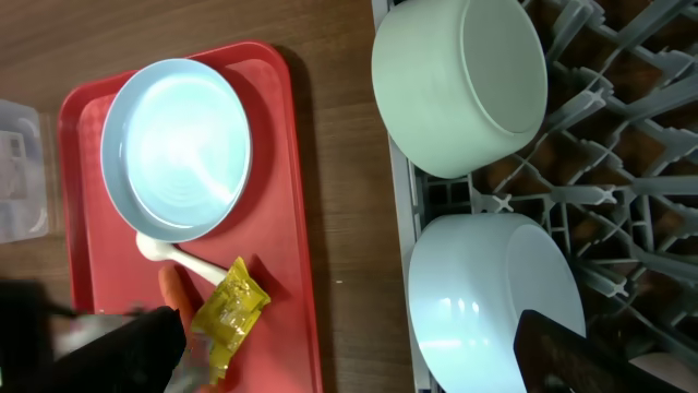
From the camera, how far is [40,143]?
432 millimetres

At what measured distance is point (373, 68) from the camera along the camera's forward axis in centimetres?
19.8

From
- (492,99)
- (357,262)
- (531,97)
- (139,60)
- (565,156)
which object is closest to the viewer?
(492,99)

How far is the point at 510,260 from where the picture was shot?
0.583 ft

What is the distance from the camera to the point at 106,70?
40.5 centimetres

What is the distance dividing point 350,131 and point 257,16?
15.2cm

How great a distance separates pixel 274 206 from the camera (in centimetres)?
34.4

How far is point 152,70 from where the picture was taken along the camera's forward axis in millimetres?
359

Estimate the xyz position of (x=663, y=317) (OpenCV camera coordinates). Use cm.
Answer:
(22.9, 8.7, 25.2)

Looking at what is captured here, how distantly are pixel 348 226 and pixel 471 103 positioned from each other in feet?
0.581

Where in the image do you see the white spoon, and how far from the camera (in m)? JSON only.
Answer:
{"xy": [180, 258], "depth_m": 0.370}

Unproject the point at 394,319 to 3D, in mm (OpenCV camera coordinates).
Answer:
(43, 110, 314)

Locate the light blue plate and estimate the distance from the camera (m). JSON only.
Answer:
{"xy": [176, 146], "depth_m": 0.373}

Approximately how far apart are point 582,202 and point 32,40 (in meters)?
0.615

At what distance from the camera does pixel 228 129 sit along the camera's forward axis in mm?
352

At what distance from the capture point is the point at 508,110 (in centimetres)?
19.0

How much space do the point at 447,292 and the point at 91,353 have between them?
152 millimetres

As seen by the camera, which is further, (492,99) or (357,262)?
(357,262)

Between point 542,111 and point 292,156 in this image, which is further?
point 292,156
